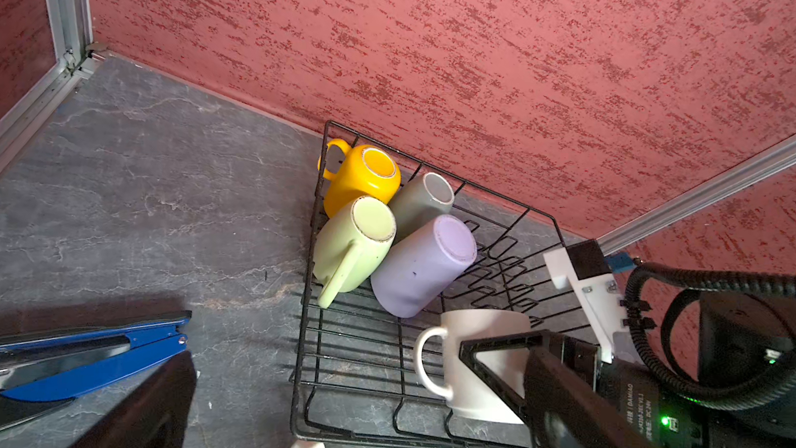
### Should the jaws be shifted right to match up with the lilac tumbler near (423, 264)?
Yes

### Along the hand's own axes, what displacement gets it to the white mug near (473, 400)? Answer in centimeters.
Right by 10.1 cm, down by 20.0 cm, forward by 11.4 cm

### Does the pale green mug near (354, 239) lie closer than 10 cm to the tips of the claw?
No

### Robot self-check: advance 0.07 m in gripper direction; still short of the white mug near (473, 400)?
Yes

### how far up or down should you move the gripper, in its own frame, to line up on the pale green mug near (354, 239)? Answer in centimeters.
Down by 12.7 cm

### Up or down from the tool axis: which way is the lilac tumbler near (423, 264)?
Down

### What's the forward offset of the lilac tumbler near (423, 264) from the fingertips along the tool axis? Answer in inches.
9.3 in

